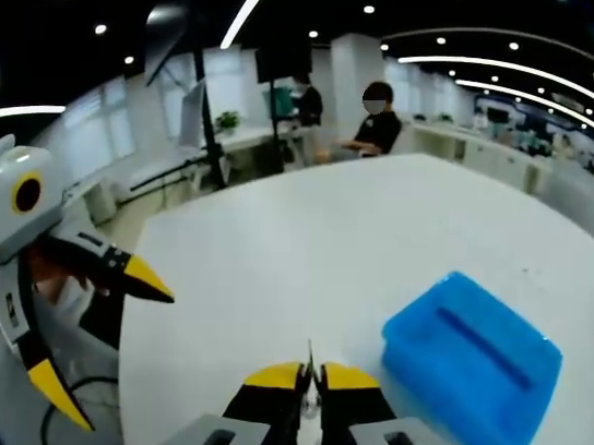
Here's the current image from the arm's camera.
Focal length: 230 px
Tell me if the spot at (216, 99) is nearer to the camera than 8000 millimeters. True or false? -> true
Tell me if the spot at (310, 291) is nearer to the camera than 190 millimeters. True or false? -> false
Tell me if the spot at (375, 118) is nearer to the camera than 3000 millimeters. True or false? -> true
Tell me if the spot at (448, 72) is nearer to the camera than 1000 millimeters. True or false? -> false
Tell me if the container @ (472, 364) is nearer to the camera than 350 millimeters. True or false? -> true
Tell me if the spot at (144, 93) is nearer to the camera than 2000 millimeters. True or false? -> false
